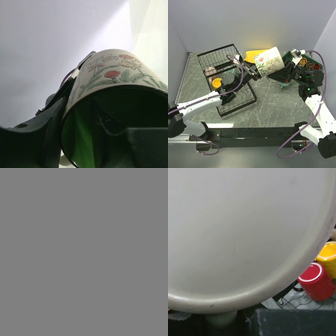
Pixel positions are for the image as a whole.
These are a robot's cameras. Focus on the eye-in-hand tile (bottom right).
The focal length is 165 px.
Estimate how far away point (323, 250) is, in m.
0.507
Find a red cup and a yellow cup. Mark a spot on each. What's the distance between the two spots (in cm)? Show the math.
Red cup: at (316, 280), depth ≈ 45.2 cm
Yellow cup: at (334, 258), depth ≈ 46.7 cm
Difference across the image ≈ 8.5 cm
Depth difference = 46.7 - 45.2 = 1.5 cm
Straight-line distance = √(difference across the image² + depth difference²) = √(8.5² + 1.5²) = 8.6 cm
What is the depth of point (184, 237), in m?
0.060
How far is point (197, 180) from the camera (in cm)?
6.0
